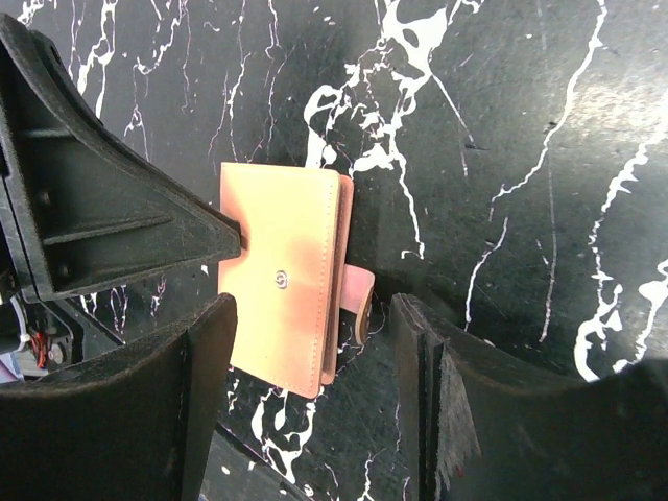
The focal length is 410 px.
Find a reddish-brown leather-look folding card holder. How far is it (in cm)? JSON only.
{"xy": [290, 281], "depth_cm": 18.9}
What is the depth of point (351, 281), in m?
0.189
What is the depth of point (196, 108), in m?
0.235
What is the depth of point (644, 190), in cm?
12.9
